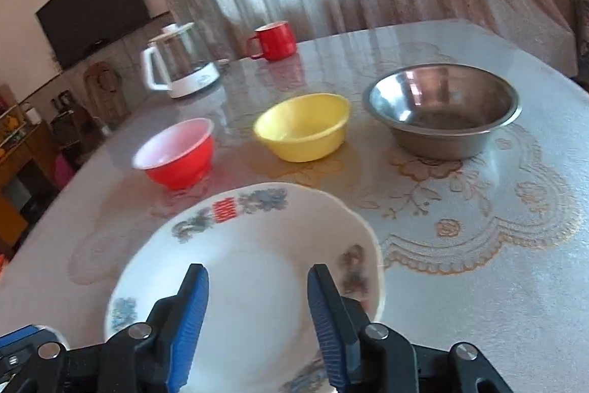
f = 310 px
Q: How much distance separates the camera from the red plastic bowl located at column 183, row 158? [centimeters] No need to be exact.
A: 35 cm
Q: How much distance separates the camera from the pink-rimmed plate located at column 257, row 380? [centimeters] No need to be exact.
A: 17 cm
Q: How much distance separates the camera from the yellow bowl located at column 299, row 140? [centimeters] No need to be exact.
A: 31 cm
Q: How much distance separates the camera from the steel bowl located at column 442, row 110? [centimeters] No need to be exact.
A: 31 cm
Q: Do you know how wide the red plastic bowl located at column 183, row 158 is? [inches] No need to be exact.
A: 4 in
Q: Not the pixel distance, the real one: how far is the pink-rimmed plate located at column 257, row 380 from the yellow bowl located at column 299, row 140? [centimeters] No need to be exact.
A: 22 cm
